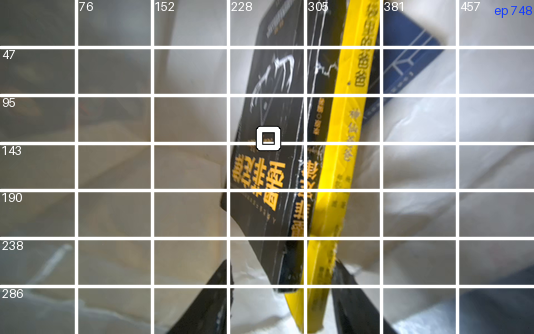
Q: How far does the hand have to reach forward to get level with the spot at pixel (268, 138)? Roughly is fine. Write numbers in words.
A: fifty-eight millimetres
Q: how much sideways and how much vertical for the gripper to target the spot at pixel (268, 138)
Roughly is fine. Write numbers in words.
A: left by six millimetres, then up by forty-five millimetres
